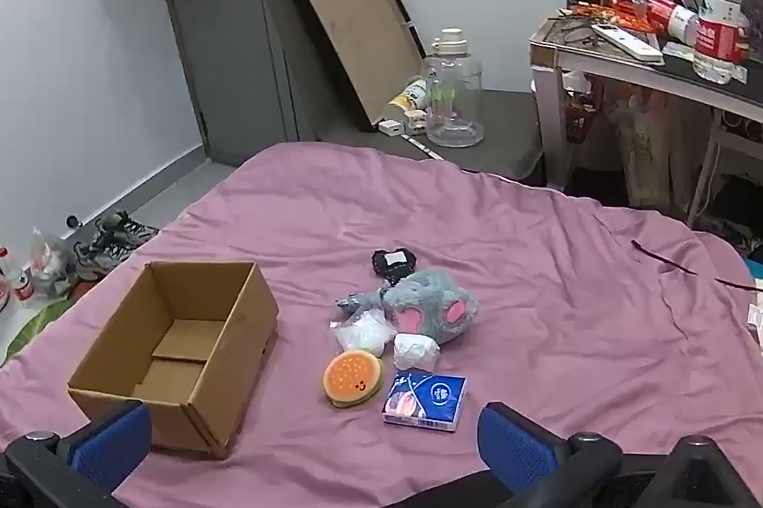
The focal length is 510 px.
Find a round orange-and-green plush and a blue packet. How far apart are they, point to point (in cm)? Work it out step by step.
Round orange-and-green plush: pixel (352, 378), depth ≈ 47.7 cm
Blue packet: pixel (424, 399), depth ≈ 45.0 cm
Difference in the image plane ≈ 6.7 cm
Depth difference = 47.7 - 45.0 = 2.7 cm
Straight-line distance = √(difference in the image plane² + depth difference²) = √(6.7² + 2.7²) = 7.2 cm
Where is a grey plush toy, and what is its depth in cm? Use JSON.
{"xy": [424, 301], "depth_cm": 49.5}
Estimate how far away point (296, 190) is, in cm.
81.8
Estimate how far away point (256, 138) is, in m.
1.790
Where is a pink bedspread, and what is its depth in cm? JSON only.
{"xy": [587, 332], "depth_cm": 50.2}
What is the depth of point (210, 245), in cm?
74.1
